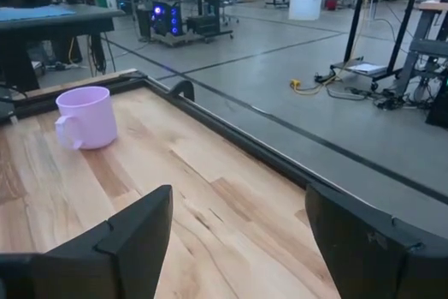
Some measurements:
Query: Does the lilac mug located at [85, 117] have a width larger than 4 cm? Return a boolean.
Result: true
Query: Keeping the black frame rail located at [218, 121] where it is, which way must the lilac mug located at [85, 117] be moved to reach it, right or left?
Result: right
